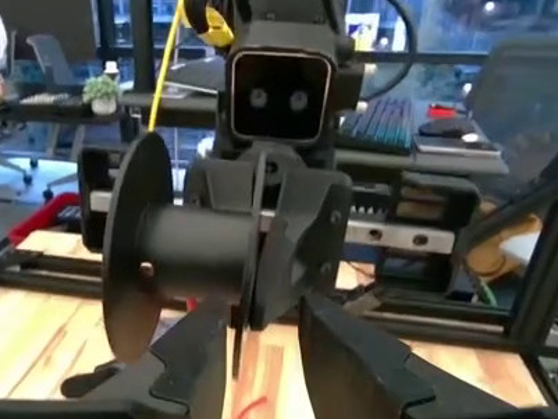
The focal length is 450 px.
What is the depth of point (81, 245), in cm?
77.4
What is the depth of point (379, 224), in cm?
20.3
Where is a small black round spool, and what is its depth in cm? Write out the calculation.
Position in the image: (178, 248)
Opposite edges: (105, 245), (256, 256)
Span in the image = sqrt((256 - 105)^2 + (256 - 245)^2) = 151 px
True span ≈ 4.8 cm
Depth = focal length * true span / span in the image = 450 * 4.8 / 151 = 14.3 cm
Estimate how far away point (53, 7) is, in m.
3.118
